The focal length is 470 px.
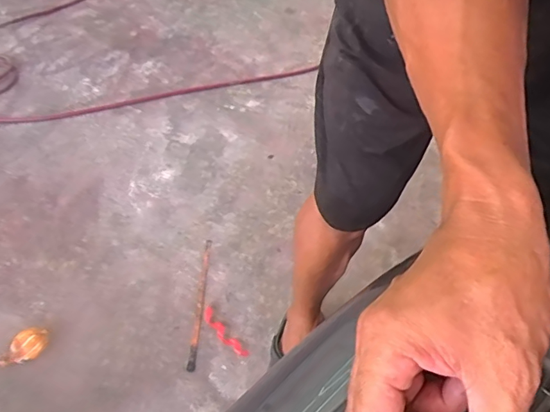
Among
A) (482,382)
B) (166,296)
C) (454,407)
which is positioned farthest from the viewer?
(166,296)

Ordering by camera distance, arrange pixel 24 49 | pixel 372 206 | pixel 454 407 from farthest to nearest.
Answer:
pixel 24 49 > pixel 372 206 > pixel 454 407

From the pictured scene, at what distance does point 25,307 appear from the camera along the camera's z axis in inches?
41.84

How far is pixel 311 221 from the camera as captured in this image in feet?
2.17

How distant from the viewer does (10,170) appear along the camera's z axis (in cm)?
136.0

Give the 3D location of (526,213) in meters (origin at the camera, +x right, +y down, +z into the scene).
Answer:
(0.120, 0.004, 0.222)

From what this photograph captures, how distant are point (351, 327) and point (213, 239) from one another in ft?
2.47

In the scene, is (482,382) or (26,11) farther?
(26,11)

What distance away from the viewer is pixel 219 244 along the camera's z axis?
1147 millimetres

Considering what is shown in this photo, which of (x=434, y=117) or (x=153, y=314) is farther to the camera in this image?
(x=153, y=314)

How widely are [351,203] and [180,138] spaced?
0.93 metres

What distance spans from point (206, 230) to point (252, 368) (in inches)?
14.70

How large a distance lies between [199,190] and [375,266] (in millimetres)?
505

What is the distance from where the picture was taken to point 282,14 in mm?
1814

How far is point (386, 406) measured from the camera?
8.52 inches

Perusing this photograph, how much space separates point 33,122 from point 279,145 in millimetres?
800

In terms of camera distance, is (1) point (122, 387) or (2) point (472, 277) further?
(1) point (122, 387)

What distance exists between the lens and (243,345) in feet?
3.22

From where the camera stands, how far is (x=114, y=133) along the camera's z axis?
1422 millimetres

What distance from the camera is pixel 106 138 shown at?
1414 millimetres

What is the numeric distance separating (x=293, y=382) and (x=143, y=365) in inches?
25.90

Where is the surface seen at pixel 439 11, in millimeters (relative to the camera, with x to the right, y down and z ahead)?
(93, -111, 264)

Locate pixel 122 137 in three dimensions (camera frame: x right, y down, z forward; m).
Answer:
(-0.462, -0.207, 1.408)
